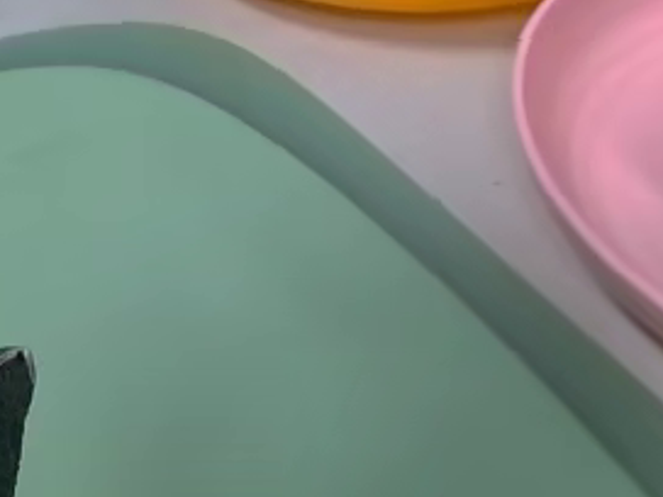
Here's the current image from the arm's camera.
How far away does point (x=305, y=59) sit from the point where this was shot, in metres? 0.279 m
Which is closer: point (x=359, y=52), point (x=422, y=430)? point (x=422, y=430)
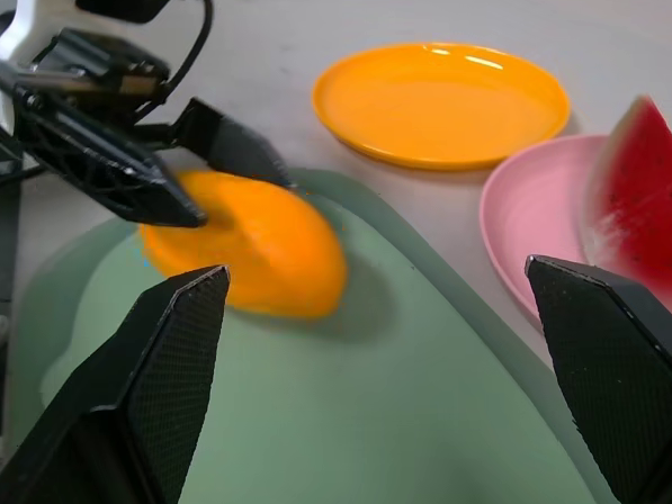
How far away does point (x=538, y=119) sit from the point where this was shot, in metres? 0.336 m
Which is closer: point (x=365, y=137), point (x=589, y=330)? point (x=589, y=330)
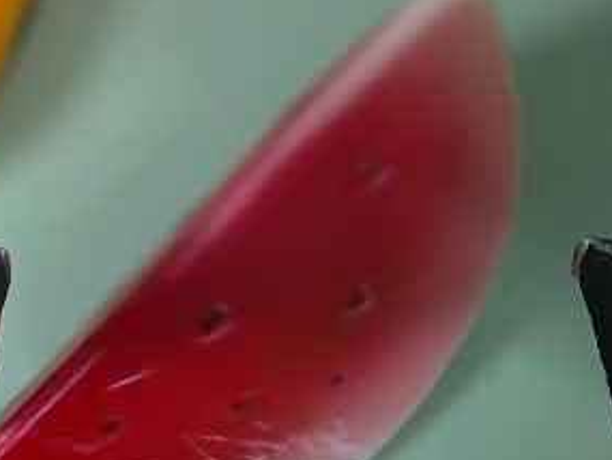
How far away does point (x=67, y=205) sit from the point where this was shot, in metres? 0.163 m
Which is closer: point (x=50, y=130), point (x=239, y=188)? point (x=239, y=188)
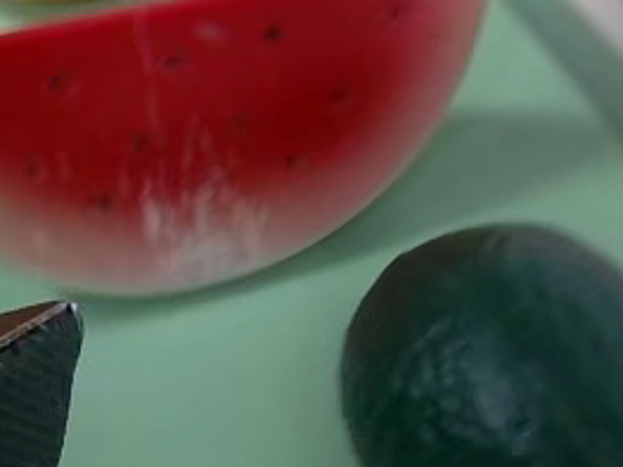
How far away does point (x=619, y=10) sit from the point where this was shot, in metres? 0.236 m
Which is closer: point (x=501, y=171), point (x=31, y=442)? point (x=31, y=442)
